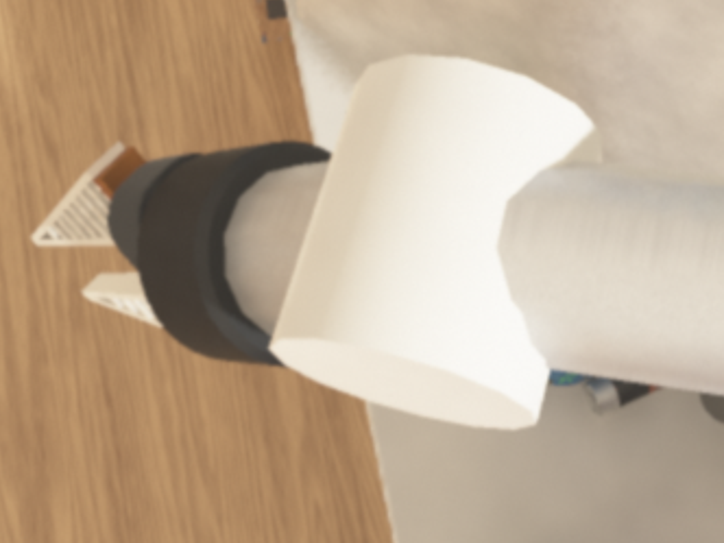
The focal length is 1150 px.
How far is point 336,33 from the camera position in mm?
853

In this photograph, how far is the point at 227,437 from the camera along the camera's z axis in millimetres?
1440

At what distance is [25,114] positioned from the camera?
155.3 centimetres

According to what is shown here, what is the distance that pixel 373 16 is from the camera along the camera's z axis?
0.790 m

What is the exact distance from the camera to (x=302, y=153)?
0.377m

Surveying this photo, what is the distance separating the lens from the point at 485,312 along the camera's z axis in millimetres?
281

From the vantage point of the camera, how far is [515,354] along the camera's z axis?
0.935ft
